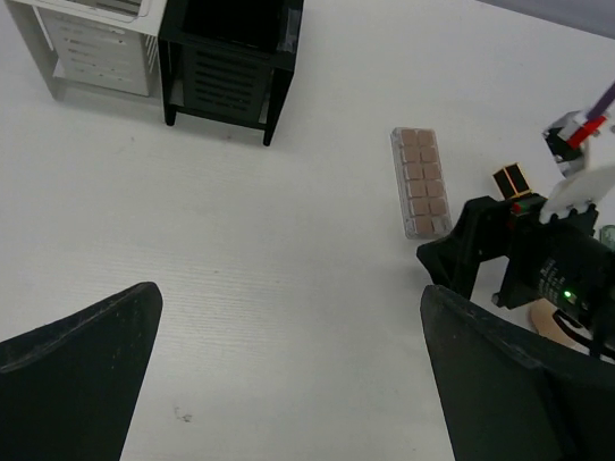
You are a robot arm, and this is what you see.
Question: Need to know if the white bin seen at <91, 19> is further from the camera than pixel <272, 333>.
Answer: No.

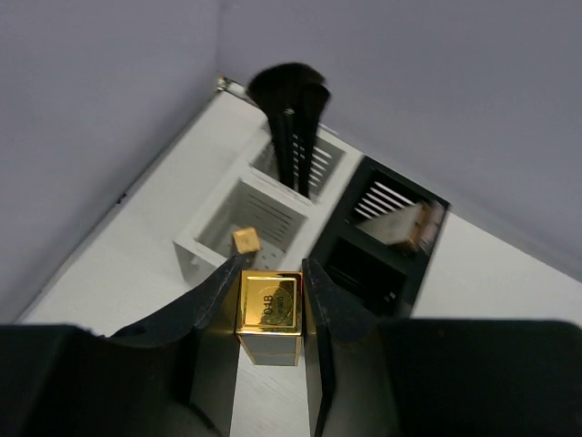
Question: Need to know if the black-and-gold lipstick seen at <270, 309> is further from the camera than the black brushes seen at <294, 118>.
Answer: No.

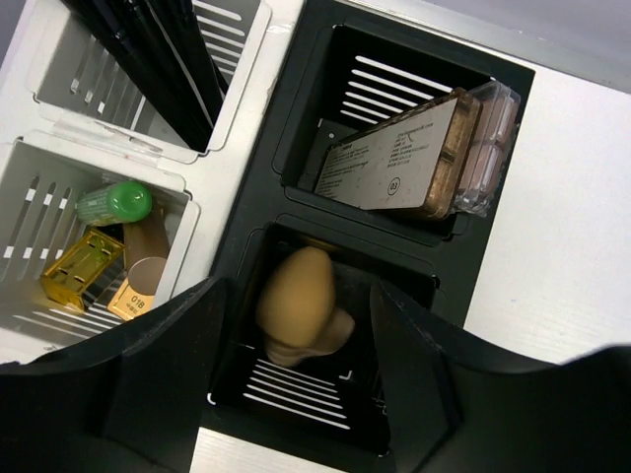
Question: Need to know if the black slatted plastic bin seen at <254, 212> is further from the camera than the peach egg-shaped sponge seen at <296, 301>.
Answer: No.

